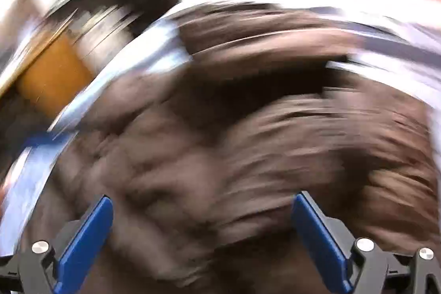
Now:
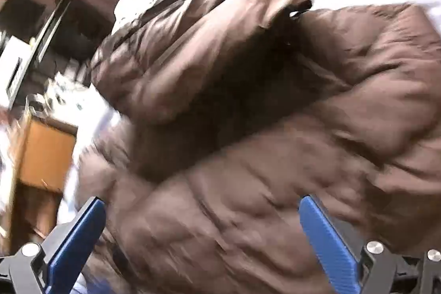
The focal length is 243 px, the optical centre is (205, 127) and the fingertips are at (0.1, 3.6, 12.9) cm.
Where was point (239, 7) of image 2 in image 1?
[303, 38]
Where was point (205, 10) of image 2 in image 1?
[278, 27]
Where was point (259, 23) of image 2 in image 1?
[310, 54]
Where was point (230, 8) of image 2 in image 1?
[296, 36]
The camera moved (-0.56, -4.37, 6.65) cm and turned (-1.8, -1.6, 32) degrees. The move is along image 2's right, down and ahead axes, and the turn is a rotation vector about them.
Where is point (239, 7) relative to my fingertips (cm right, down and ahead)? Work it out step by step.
Match in image 1: (303, 38)
Lens distortion: too large to triangulate
Depth by eye: about 19.3 cm
Right of the camera: about 3.0 cm
Down from the camera: about -10.5 cm
Offset = (right, down, depth) - fingertips = (3.0, -10.5, 19.3) - (0.1, 3.6, 12.9) = (2.9, -14.1, 6.4) cm
Is that point where the fingertips would close? no
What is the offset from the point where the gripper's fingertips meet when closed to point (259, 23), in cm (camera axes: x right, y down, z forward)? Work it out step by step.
Match in image 1: (310, 54)
Lens distortion: too large to triangulate
Depth by eye: about 18.7 cm
Right of the camera: about 4.5 cm
Down from the camera: about -8.7 cm
Offset = (right, down, depth) - fingertips = (4.5, -8.7, 18.7) - (0.1, 3.6, 12.9) = (4.4, -12.3, 5.8) cm
Is that point where the fingertips would close? no
